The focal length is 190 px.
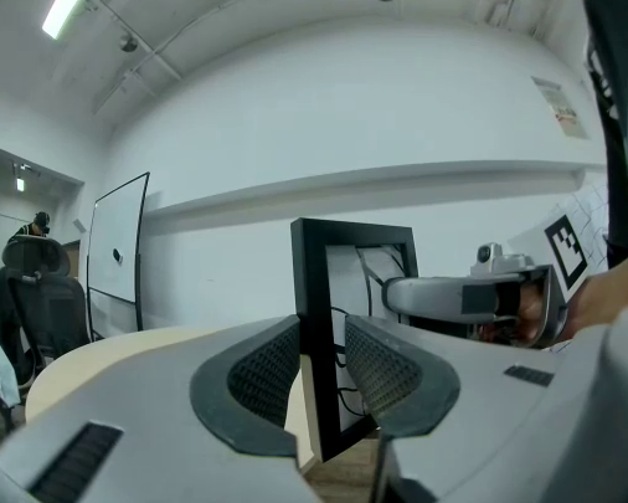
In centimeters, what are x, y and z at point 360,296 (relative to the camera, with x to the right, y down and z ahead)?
(3.0, 2.9, 11.8)

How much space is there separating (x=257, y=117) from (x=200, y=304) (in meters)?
1.269

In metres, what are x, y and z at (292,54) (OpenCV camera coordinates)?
(-0.176, -1.467, 0.956)

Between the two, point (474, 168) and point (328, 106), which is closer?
point (474, 168)

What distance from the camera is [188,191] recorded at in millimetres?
1039

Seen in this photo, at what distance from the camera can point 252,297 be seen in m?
1.052

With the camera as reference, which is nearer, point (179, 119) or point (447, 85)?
point (447, 85)

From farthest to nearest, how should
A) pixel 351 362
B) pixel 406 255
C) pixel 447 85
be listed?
pixel 447 85
pixel 406 255
pixel 351 362

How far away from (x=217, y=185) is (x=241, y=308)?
2.406ft

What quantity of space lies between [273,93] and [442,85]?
41.41 inches

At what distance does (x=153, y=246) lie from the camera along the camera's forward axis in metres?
1.309

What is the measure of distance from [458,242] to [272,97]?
54.41 inches

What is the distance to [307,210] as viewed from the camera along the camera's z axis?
997 mm

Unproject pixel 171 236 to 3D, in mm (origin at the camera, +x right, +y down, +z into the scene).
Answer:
(-1093, -89, 1250)

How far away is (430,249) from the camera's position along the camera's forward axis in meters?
0.836

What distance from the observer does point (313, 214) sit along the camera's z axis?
98.8 centimetres

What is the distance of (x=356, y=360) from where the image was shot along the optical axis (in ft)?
0.337

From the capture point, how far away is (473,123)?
0.656 metres

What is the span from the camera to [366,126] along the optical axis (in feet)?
2.606

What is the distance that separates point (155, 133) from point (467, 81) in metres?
2.535

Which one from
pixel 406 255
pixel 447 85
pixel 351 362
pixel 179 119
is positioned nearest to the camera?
pixel 351 362

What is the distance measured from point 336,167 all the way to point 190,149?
42.57 inches
